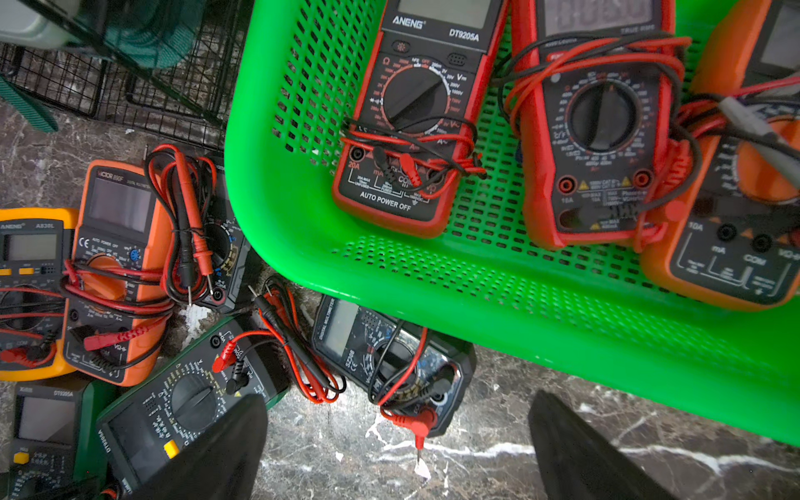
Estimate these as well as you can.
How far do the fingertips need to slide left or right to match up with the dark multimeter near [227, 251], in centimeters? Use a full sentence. The left/right gap between the gripper fingers and the dark multimeter near [227, 251] measures 13.8 cm to the left.
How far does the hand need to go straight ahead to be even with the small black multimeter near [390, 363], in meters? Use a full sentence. The fingertips would draw even with the small black multimeter near [390, 363] after a forward move of 0.079 m.
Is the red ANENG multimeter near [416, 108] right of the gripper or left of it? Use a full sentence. With respect to the fingers, the red ANENG multimeter near [416, 108] is located on the right.
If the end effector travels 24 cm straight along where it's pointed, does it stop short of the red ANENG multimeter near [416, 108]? no
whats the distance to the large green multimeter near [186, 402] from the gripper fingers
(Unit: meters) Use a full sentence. The gap from the gripper tips to the large green multimeter near [186, 402] is around 0.232 m.
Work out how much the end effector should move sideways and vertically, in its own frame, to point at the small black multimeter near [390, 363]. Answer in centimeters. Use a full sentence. The in-plane displacement from the gripper axis to the small black multimeter near [390, 363] amounts to 0.6 cm to the left and 6.5 cm down.
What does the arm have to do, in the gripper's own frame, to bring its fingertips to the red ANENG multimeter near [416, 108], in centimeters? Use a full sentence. The TCP reaches the red ANENG multimeter near [416, 108] after a tool-frame translation of 1.2 cm to the right, 8.3 cm up and 15.0 cm forward.
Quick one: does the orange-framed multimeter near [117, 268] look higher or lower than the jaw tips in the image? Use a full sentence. In the image, the orange-framed multimeter near [117, 268] appears higher than the jaw tips.
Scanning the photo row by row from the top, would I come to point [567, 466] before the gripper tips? No.
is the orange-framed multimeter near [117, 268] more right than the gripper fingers no
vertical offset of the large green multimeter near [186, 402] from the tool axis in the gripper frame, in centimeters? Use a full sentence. The up/down move of the end effector in its own frame that lines it up with the large green multimeter near [186, 402] is 12.1 cm down.
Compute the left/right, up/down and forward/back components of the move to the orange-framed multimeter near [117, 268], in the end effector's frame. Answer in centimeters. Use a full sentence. The TCP reaches the orange-framed multimeter near [117, 268] after a tool-frame translation of 22.4 cm to the left, 2.3 cm down and 12.9 cm forward.
